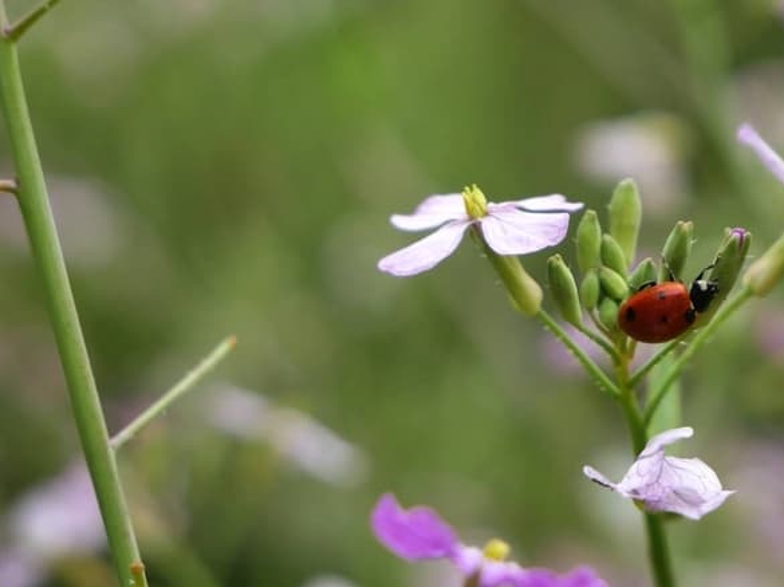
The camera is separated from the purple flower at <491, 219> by 14.4 cm.
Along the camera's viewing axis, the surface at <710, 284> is 14.1 cm out.
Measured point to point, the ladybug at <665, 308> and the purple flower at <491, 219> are 1.6 cm apart.
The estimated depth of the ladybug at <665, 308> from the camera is 13.5 cm.
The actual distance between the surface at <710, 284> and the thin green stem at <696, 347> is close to 0.5 cm.
